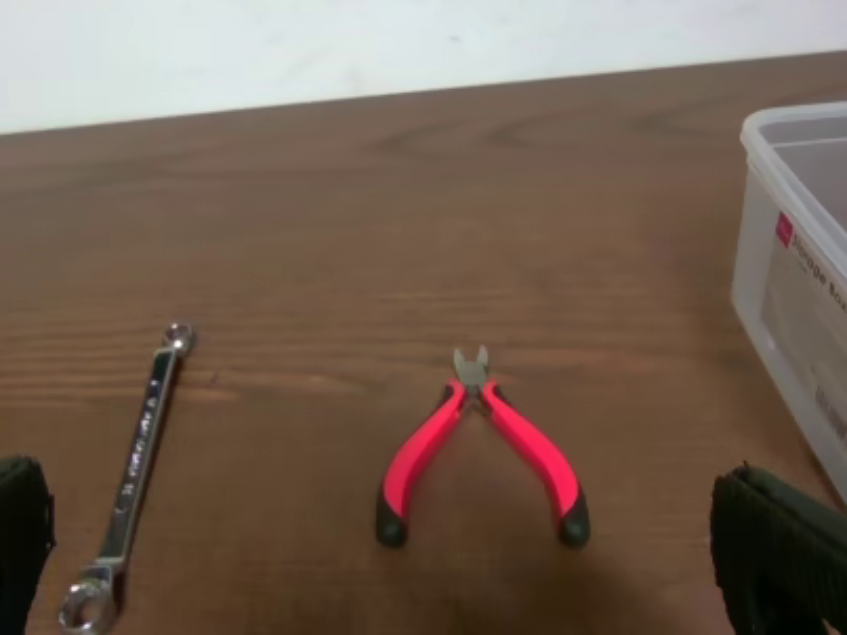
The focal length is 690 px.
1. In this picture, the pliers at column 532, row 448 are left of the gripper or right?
Right.
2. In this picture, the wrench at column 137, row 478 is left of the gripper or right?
Left.
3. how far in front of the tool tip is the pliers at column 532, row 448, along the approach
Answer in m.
Around 0.144 m.
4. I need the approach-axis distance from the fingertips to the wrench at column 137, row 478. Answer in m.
Around 0.154 m.
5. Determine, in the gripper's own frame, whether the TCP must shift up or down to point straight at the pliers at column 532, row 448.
Down.
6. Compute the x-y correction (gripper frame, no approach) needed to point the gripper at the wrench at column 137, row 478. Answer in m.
Left 0.107 m, down 0.145 m.
